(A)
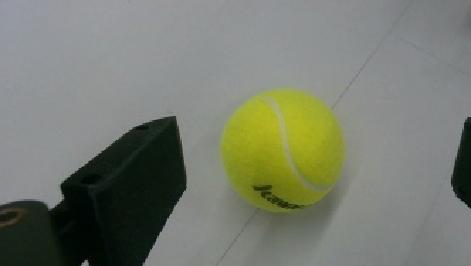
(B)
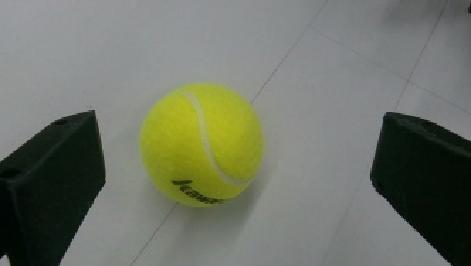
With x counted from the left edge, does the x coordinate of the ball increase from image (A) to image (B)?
no
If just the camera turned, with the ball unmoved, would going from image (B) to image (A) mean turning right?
no
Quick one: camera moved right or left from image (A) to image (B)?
right
